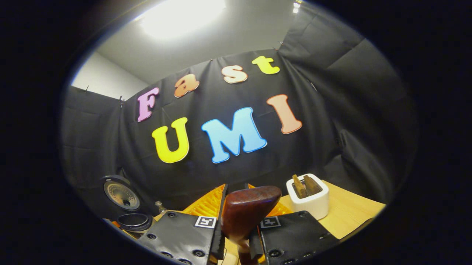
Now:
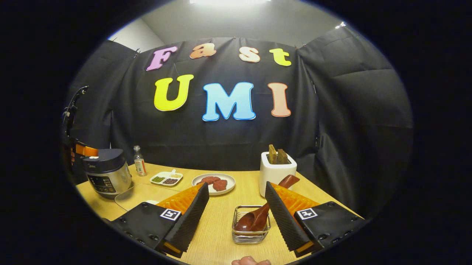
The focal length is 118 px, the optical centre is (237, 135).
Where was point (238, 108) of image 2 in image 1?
[246, 139]
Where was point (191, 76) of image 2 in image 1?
[185, 118]
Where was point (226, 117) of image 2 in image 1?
[236, 153]
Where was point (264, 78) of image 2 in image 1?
[260, 95]
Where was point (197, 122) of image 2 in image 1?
[208, 166]
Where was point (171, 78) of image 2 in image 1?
[165, 127]
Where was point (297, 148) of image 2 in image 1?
[321, 157]
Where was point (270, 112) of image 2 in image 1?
[281, 131]
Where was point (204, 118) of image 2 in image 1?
[214, 161]
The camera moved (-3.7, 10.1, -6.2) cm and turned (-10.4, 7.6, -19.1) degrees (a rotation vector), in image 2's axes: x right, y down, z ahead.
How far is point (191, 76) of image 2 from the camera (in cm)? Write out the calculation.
Match in image 1: (185, 118)
Lens distortion: too large to triangulate
Depth ≈ 71.8 cm
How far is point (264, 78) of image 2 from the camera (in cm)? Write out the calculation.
Match in image 1: (260, 95)
Lens distortion: too large to triangulate
Depth ≈ 81.1 cm
